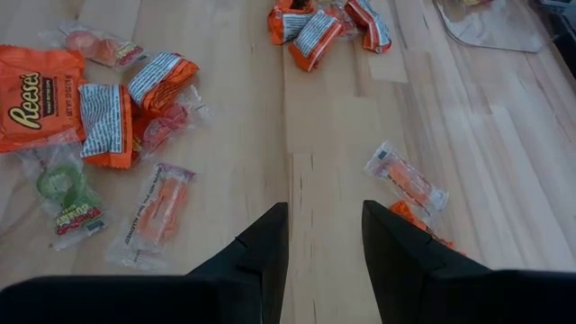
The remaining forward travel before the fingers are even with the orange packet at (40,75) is 12.4 centimetres.
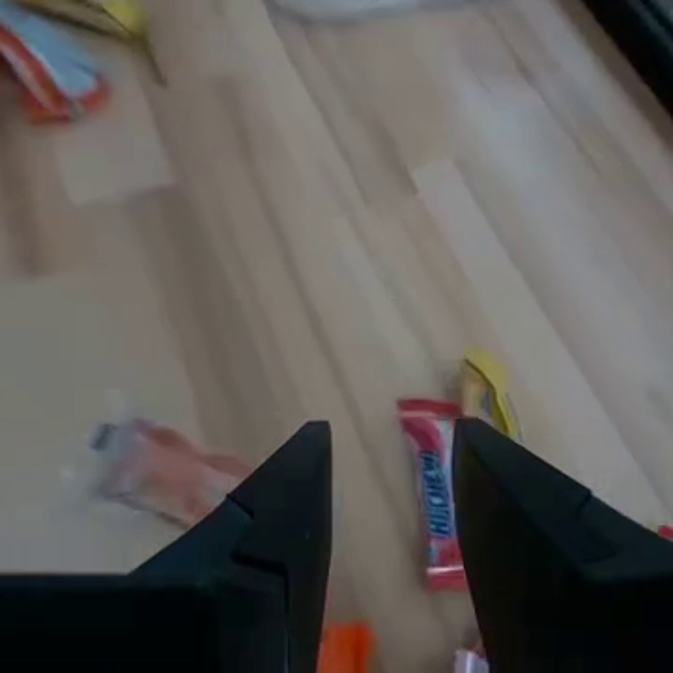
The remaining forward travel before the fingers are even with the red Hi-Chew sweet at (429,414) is 9.1 centimetres.
